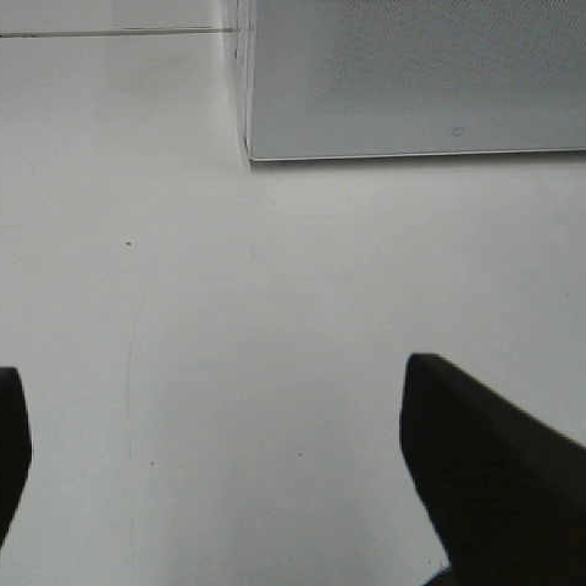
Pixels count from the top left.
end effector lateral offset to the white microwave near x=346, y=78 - Right 10.7 centimetres.
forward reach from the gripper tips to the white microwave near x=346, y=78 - 38.5 centimetres.
